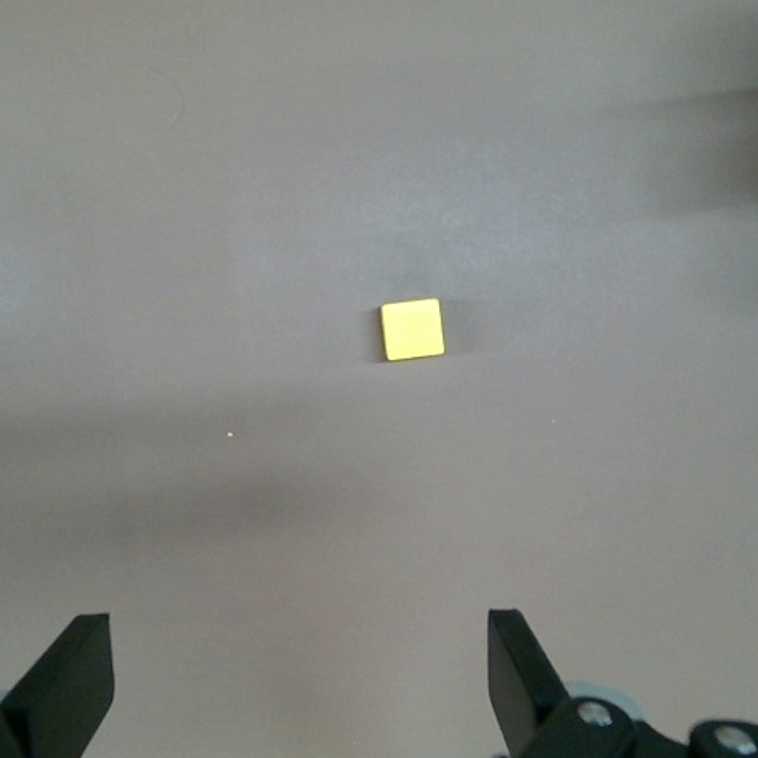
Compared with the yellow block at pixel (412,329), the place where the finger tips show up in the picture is lower.
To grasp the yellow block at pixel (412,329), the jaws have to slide right.
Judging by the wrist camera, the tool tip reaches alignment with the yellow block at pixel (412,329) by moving up.
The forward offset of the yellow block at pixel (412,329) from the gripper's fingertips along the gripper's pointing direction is 42cm.
